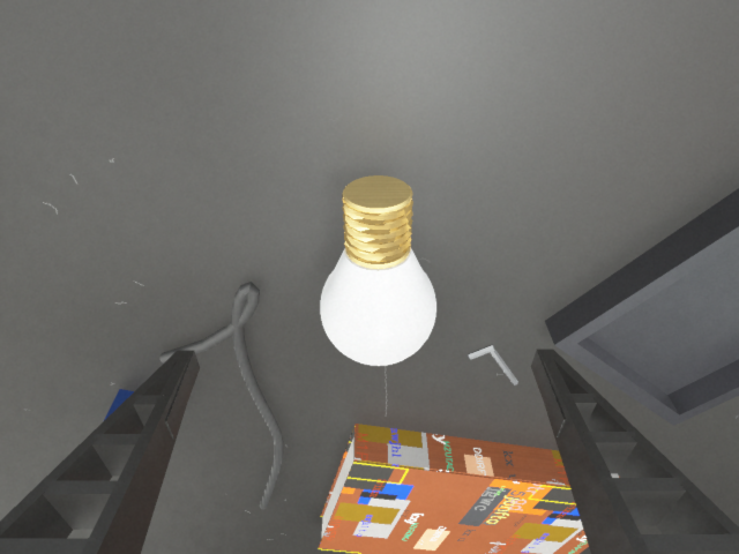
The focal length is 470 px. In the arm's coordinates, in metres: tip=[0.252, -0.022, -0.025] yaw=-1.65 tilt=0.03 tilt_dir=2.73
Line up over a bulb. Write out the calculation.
Bulb: pixel (378, 277)
Going straight down, the gripper lands at: (366, 289)
Gap right in the image ≈ 0.005 m
Gap up in the image ≈ 0.005 m
Image right, in the arm's axes = (cos(yaw), sin(yaw)) = (cos(-1.65), sin(-1.65)) = (-0.079, -0.997)
Image up, in the arm's axes = (-sin(yaw), cos(yaw)) = (0.997, -0.079)
Move = gap right * image right + gap up * image up = 0.005 * (-0.079, -0.997) + 0.005 * (0.997, -0.079) = (0.005, -0.005) m
New position = tip + move = (0.252, -0.022) + (0.005, -0.005) = (0.257, -0.027) m
Distance to move = sqrt(0.005^2 + (-0.005)^2) = 0.007 m
Already lined up (within 0.02 m)? 0.007 < 0.02, so yes
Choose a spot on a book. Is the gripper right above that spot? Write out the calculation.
Book: pixel (448, 498)
Going straight down, the gripper lands at: (366, 289)
Gap right in the image ≈ 0.054 m
Gap up in the image ≈ -0.198 m
Image right, in the arm's axes = (cos(yaw), sin(yaw)) = (cos(-1.65), sin(-1.65)) = (-0.079, -0.997)
Image up, in the arm's axes = (-sin(yaw), cos(yaw)) = (0.997, -0.079)
Move = gap right * image right + gap up * image up = 0.054 * (-0.079, -0.997) + (-0.198) * (0.997, -0.079) = (-0.202, -0.038) m
New position = tip + move = (0.252, -0.022) + (-0.202, -0.038) = (0.050, -0.060) m
Distance to move = sqrt((-0.202)^2 + (-0.038)^2) = 0.206 m
Lined up (within 0.02 m)? 0.206 >= 0.02, so no
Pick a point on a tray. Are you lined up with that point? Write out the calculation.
Tray: pixel (671, 328)
Going straight down, the gripper lands at: (366, 289)
Gap right in the image ≈ 0.157 m
Gap up in the image ≈ -0.059 m
Image right, in the arm's axes = (cos(yaw), sin(yaw)) = (cos(-1.65), sin(-1.65)) = (-0.079, -0.997)
Image up, in the arm's axes = (-sin(yaw), cos(yaw)) = (0.997, -0.079)
Move = gap right * image right + gap up * image up = 0.157 * (-0.079, -0.997) + (-0.059) * (0.997, -0.079) = (-0.071, -0.152) m
New position = tip + move = (0.252, -0.022) + (-0.071, -0.152) = (0.181, -0.174) m
Distance to move = sqrt((-0.071)^2 + (-0.152)^2) = 0.168 m
Lined up (within 0.02 m)? 0.168 >= 0.02, so no
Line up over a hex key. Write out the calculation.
Hex key: pixel (498, 360)
Going straight down, the gripper lands at: (366, 289)
Gap right in the image ≈ 0.072 m
Gap up in the image ≈ -0.085 m
Image right, in the arm's axes = (cos(yaw), sin(yaw)) = (cos(-1.65), sin(-1.65)) = (-0.079, -0.997)
Image up, in the arm's axes = (-sin(yaw), cos(yaw)) = (0.997, -0.079)
Move = gap right * image right + gap up * image up = 0.072 * (-0.079, -0.997) + (-0.085) * (0.997, -0.079) = (-0.090, -0.065) m
New position = tip + move = (0.252, -0.022) + (-0.090, -0.065) = (0.162, -0.087) m
Distance to move = sqrt((-0.090)^2 + (-0.065)^2) = 0.111 m
Already lined up (within 0.02 m)? 0.111 >= 0.02, so no
